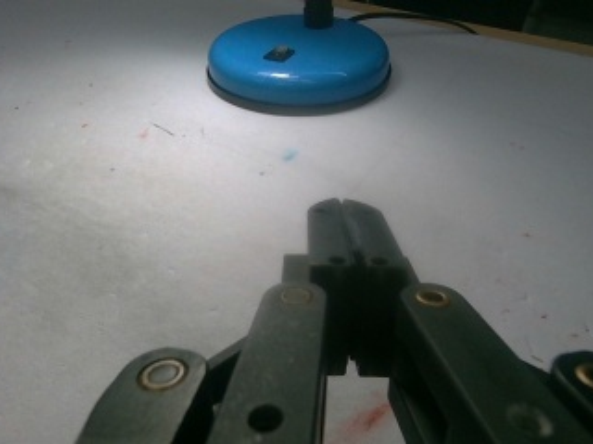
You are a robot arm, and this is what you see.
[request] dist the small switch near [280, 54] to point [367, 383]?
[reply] The estimated distance from point [367, 383] to the small switch near [280, 54] is 8.9 inches.
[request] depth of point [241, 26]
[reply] From the viewpoint of this photo, point [241, 26] is 12.9 inches away.
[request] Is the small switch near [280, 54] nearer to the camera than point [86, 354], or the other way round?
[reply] Looking at point [86, 354] and the small switch near [280, 54], the camera sits closer to point [86, 354].
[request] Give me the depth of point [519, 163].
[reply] In this image, the depth of point [519, 163] is roughly 9.0 inches.
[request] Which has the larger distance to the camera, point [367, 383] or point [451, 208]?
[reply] Of point [367, 383] and point [451, 208], the one farther from the camera is point [451, 208].
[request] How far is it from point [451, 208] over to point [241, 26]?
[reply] The actual distance between point [451, 208] and point [241, 26] is close to 9.1 inches.
